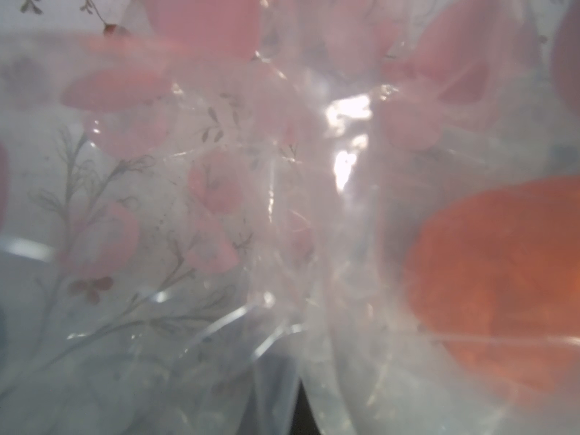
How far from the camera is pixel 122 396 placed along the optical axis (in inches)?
3.36

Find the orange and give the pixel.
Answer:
(514, 270)

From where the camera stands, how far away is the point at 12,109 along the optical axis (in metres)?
0.087

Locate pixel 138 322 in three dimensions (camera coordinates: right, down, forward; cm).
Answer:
(-5.8, 3.7, 8.9)

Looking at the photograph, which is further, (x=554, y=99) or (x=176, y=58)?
(x=554, y=99)

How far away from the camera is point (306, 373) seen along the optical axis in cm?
9.7

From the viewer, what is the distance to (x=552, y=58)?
0.152 meters

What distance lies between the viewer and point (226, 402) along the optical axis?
0.093 meters

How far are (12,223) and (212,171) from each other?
74 millimetres

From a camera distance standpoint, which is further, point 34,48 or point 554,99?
point 554,99

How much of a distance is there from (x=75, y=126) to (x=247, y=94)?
0.071 metres

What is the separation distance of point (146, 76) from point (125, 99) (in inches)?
0.51

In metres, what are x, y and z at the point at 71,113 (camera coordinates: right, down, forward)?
(-0.087, -0.039, 0.092)

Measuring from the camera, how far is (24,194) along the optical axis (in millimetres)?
85

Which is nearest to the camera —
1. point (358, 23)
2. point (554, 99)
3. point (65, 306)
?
point (65, 306)

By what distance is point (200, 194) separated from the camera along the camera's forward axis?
100 millimetres

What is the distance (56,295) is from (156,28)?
0.358 feet

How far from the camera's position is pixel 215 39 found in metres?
0.108
